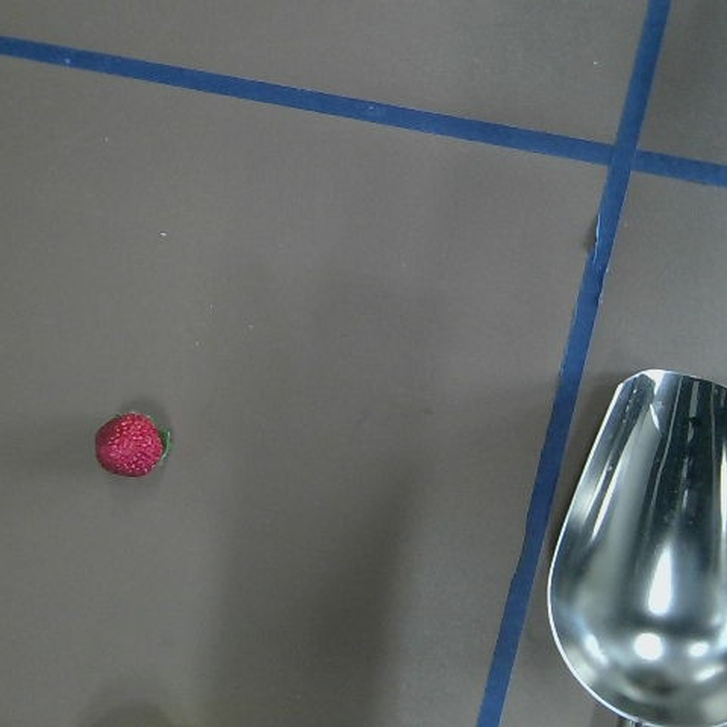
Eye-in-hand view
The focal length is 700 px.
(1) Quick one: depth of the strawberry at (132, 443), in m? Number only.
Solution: 0.337
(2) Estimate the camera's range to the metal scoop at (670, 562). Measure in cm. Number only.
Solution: 30.9
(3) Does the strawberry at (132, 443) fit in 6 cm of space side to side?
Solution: Yes
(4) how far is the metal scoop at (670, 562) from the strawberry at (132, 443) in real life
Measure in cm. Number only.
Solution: 25.3
